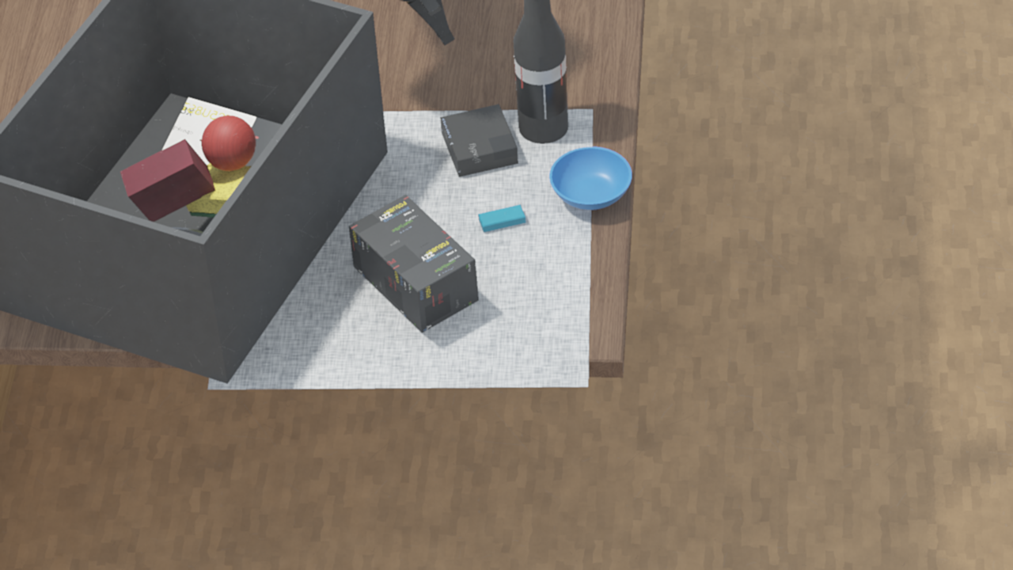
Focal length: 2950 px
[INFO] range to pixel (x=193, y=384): 417 cm.
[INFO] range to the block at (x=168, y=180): 331 cm.
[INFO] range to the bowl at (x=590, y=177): 345 cm.
